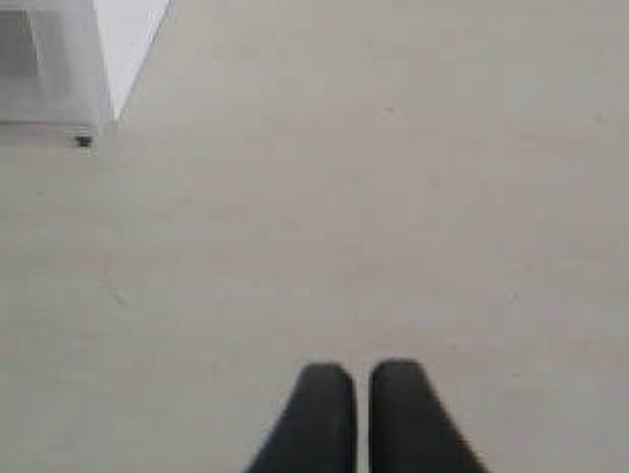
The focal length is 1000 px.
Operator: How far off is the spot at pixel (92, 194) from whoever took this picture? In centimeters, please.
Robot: ~44.8 centimeters.
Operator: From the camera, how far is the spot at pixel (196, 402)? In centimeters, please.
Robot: ~35.2 centimeters.
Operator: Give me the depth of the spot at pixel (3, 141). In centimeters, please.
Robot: ~48.4 centimeters.
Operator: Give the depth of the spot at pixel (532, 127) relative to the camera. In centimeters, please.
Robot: ~47.8 centimeters.
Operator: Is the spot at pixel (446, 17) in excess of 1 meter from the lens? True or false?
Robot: False.
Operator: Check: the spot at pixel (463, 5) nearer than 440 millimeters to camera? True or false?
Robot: False.
